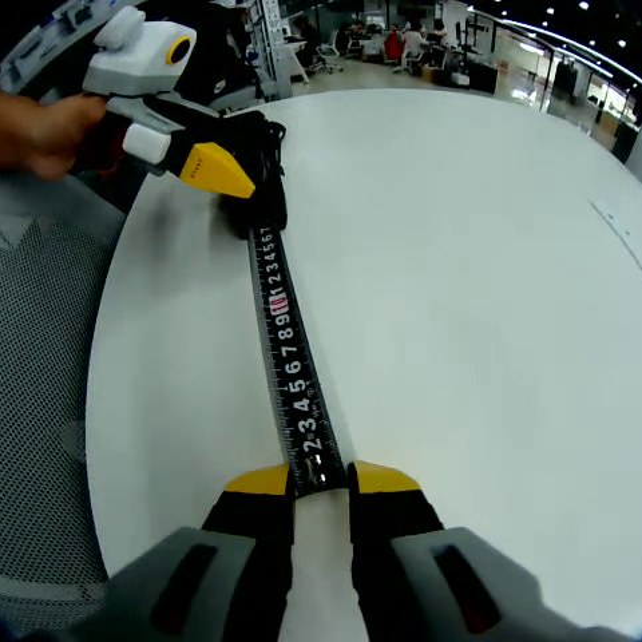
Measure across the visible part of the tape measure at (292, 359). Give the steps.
Real span ≈ 2.3 cm
Endpoints: (266, 367), (310, 354)
Apparent span = √((310 - 266)² + (367 - 354)²) = 46 px
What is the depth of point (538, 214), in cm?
19.9
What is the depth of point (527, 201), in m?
0.21
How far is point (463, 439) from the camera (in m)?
0.12
